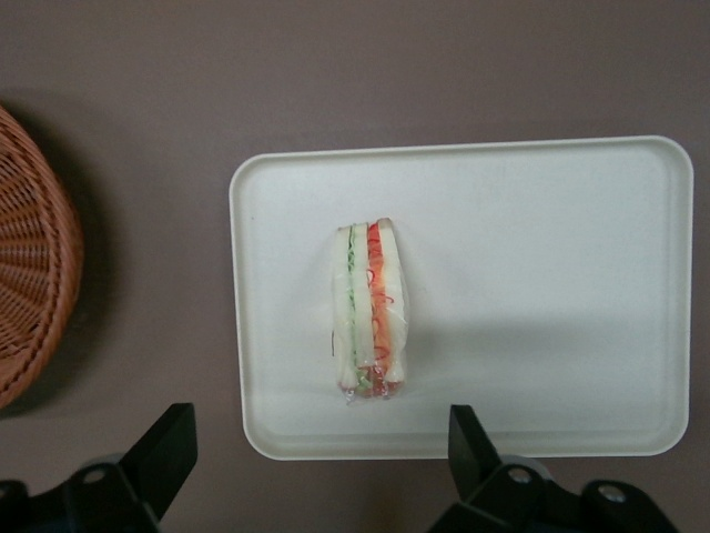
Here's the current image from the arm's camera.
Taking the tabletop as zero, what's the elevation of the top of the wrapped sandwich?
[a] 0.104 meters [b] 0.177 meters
a
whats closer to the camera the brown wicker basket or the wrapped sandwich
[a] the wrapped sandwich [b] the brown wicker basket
a
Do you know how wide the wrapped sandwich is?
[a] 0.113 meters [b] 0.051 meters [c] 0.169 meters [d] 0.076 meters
b
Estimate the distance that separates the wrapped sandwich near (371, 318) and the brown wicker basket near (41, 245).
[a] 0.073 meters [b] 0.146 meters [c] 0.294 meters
c
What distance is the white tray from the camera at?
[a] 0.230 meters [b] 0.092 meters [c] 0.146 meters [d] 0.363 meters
d
